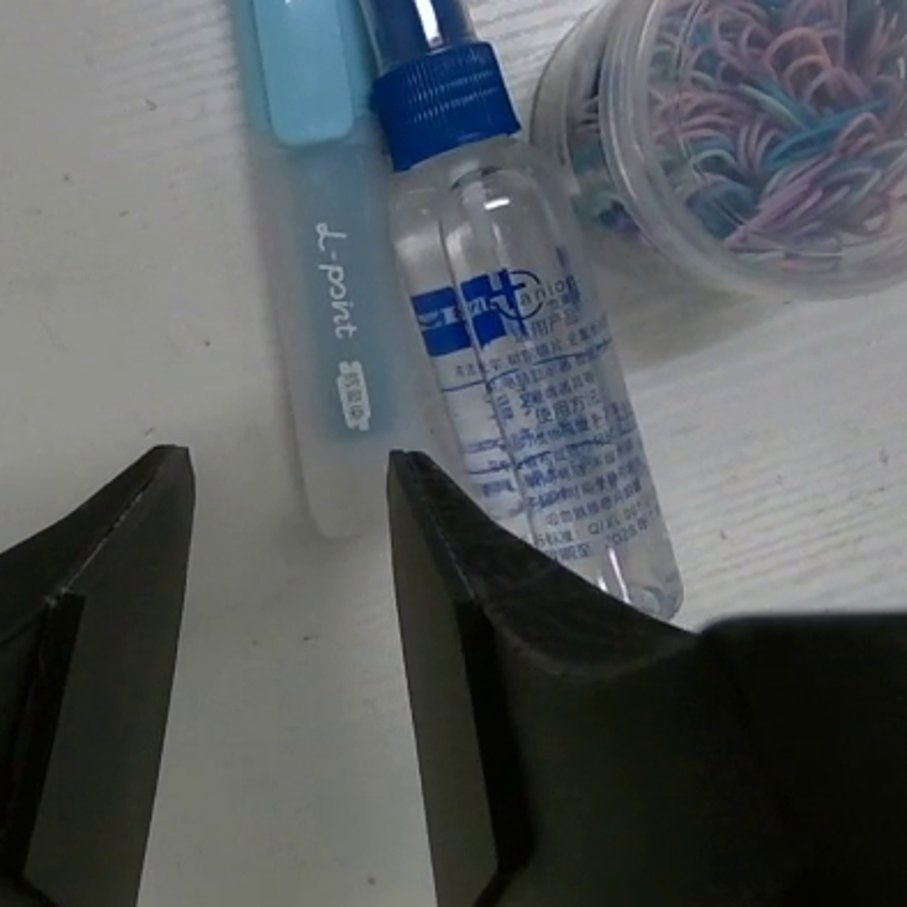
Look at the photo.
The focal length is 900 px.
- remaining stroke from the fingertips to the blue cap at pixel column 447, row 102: 47 millimeters.
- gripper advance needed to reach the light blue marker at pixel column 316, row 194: 44 millimeters.
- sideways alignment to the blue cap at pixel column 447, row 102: 27 millimeters to the right.
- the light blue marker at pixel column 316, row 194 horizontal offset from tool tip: 5 millimeters to the right.
